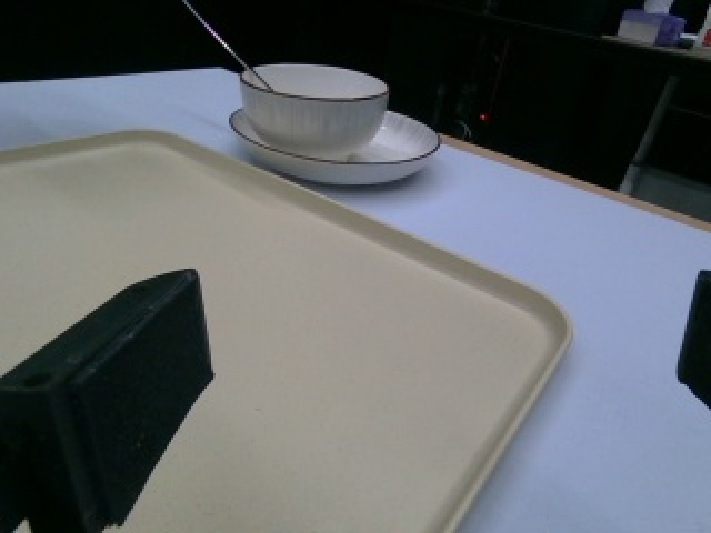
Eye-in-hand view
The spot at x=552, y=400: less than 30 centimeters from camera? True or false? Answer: true
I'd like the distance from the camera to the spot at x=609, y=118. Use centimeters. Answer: ~154.0 centimeters
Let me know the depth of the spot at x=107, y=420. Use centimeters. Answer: ~6.5 centimeters
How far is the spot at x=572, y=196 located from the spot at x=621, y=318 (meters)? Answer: ~0.181 meters
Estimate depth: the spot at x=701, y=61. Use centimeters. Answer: ~98.1 centimeters
